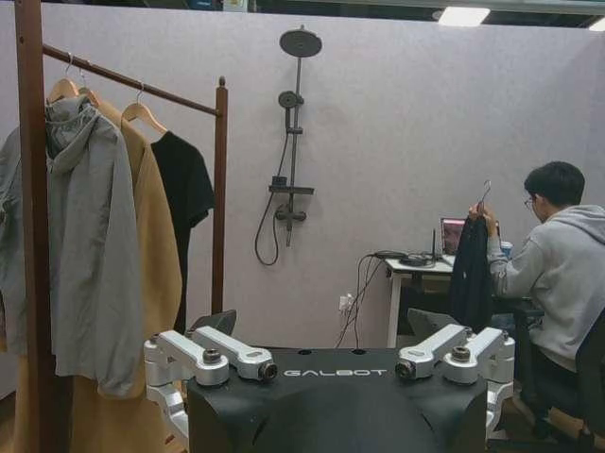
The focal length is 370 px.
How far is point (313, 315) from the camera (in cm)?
240.1
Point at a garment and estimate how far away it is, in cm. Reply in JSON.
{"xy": [470, 274], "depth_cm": 148.7}
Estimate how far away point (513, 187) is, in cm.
227.4
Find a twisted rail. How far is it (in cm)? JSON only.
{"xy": [137, 84], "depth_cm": 108.0}
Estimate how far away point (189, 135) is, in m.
2.297
